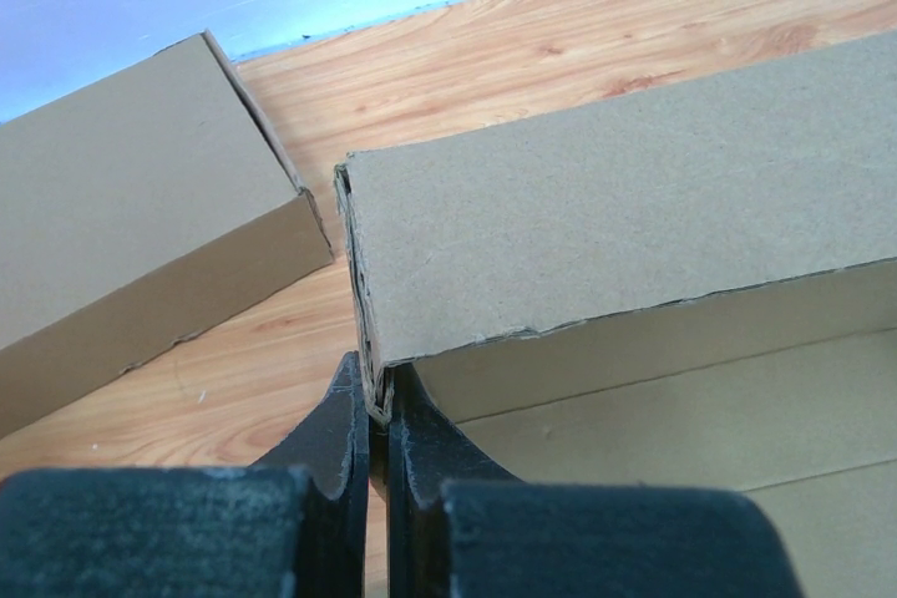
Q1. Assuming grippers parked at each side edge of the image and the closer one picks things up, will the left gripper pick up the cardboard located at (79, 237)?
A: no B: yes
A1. B

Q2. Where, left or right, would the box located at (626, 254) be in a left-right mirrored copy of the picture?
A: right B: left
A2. B

